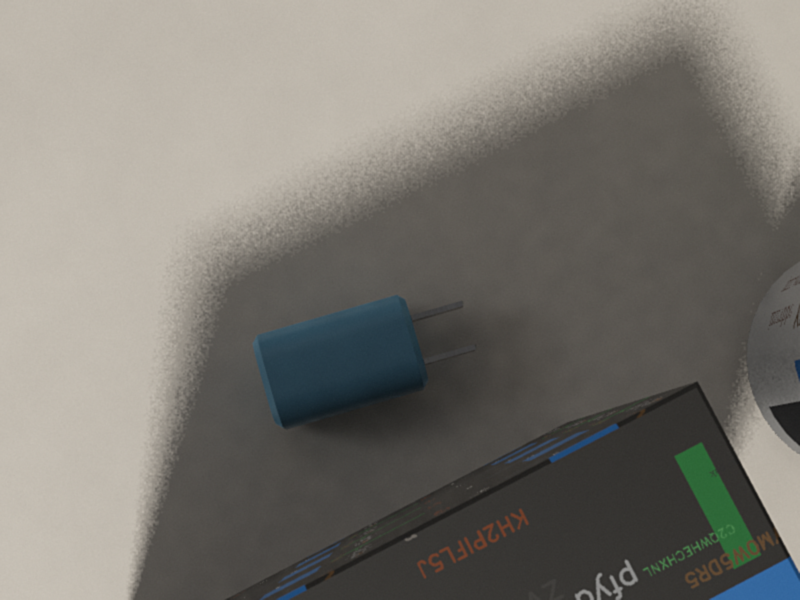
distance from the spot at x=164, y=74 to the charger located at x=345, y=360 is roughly 105 mm
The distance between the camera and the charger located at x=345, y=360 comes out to 457 mm.
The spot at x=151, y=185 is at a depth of 490 mm.
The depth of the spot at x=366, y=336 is 457 mm.
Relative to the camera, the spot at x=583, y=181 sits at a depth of 490 mm.
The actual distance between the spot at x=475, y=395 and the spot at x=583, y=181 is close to 70 mm.
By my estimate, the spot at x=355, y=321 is 459 mm from the camera.
